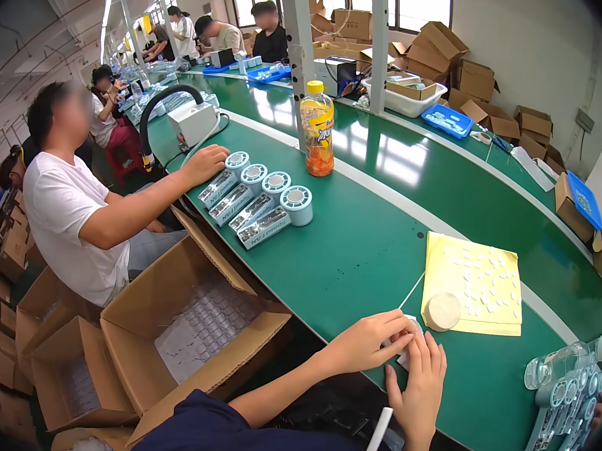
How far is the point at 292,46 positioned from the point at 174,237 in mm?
732

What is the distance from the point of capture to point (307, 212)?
0.454 m

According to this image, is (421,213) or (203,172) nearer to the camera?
(421,213)

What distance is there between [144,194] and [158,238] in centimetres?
36.8

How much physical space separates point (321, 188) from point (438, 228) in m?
0.271

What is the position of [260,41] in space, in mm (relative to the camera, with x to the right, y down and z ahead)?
(-339, -1600, 1589)

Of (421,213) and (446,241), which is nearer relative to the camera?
(446,241)

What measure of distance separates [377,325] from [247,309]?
552 millimetres

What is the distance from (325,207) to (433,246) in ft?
0.761

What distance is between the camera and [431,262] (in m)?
0.376

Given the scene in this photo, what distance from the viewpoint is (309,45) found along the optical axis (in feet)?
1.230

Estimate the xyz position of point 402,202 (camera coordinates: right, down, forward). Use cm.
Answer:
(21.8, -4.8, 47.8)

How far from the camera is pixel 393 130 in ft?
2.498

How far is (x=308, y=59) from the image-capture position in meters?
0.395

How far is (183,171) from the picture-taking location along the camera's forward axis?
0.537 m

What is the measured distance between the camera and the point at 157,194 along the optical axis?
0.480 metres

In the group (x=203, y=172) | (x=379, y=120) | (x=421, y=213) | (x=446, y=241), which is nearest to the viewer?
(x=446, y=241)

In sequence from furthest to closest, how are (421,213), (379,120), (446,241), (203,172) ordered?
1. (379,120)
2. (203,172)
3. (421,213)
4. (446,241)

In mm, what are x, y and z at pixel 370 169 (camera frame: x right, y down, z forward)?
(276, -219, 894)

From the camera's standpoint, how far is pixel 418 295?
354mm

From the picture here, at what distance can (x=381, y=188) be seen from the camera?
1.682 ft

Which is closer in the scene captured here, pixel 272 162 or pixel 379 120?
pixel 272 162

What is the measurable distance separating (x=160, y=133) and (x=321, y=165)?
3.211 ft
